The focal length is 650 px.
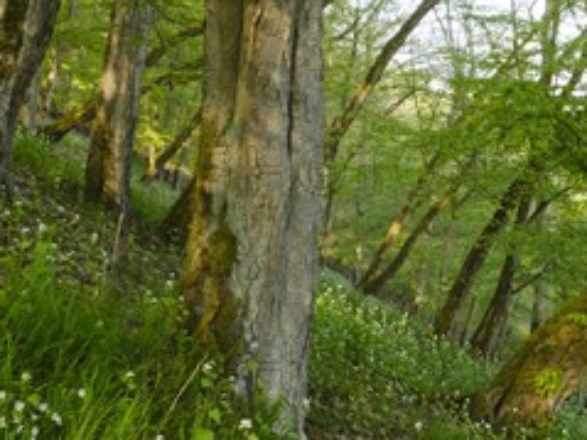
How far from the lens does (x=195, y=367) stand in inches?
142

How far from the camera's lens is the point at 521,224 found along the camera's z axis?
12649mm

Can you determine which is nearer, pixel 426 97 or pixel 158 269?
pixel 158 269

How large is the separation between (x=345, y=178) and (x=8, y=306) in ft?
40.5

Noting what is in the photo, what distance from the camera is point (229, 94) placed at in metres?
3.69

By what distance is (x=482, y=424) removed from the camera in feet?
21.1

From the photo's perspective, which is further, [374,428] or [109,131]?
[109,131]

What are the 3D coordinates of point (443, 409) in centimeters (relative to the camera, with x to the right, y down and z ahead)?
(160, 201, 666)

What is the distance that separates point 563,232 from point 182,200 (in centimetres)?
717

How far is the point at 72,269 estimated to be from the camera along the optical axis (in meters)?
5.59

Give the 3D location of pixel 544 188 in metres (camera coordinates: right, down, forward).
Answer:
(4.19, -0.54, 10.25)

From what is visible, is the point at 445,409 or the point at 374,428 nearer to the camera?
the point at 374,428

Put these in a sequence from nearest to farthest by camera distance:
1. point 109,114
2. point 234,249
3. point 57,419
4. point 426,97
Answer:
point 57,419 → point 234,249 → point 109,114 → point 426,97

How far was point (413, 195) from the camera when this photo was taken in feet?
47.6

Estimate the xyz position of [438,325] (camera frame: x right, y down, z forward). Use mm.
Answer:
(3210, 2324, 13829)

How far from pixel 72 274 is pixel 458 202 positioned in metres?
10.5

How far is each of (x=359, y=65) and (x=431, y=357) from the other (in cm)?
1250

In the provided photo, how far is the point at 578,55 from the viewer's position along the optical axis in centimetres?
1239

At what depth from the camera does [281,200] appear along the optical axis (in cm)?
363

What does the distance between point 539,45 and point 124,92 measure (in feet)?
30.3

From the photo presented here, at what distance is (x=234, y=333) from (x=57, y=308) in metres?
0.92

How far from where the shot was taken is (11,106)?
6873 mm

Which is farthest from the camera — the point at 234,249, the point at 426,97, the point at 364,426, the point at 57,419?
the point at 426,97
